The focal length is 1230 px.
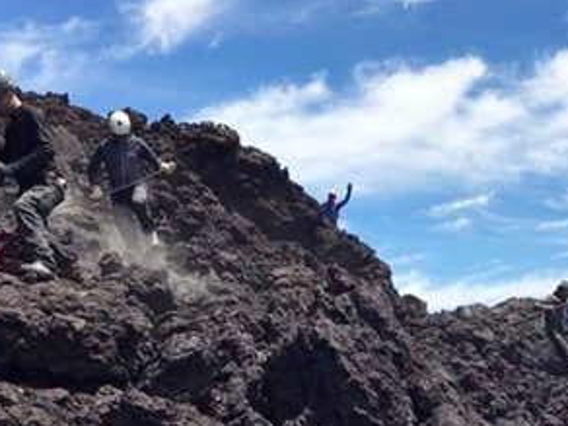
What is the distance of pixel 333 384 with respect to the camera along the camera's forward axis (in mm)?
12581

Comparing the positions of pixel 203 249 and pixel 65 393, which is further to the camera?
pixel 203 249

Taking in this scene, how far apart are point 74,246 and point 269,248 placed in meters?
3.14

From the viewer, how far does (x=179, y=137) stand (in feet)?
58.2

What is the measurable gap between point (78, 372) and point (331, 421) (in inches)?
114

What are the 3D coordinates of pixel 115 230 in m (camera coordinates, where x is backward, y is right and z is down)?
(-15.37, -2.07, 0.22)

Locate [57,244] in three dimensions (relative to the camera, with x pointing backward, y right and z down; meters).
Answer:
(-12.55, -2.27, 0.31)

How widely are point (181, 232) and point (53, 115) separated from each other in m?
3.69

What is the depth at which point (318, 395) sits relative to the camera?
12524mm

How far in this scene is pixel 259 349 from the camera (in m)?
12.2

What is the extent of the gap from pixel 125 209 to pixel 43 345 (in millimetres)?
4088

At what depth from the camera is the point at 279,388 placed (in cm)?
1226

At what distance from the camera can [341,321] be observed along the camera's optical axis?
14.4 meters

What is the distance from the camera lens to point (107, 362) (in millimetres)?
10888

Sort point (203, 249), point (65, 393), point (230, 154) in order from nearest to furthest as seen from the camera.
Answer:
point (65, 393) < point (203, 249) < point (230, 154)

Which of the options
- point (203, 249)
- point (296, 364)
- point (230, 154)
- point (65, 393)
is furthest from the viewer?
point (230, 154)

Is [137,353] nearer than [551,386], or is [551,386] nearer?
[137,353]

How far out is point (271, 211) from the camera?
17760mm

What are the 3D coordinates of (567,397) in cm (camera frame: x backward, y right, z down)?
(-1747, 408, 267)

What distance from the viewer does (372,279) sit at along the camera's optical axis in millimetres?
18127

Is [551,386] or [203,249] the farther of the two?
[551,386]

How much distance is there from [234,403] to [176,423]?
0.92m

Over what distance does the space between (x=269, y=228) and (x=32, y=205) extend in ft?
19.7
